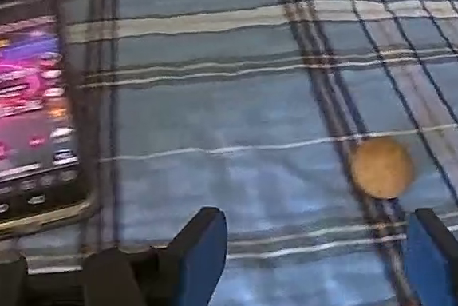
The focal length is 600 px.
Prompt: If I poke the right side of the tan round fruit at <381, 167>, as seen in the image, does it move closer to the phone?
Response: yes

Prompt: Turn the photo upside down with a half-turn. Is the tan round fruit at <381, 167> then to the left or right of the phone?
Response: left

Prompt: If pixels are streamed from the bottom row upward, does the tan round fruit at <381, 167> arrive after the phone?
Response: no

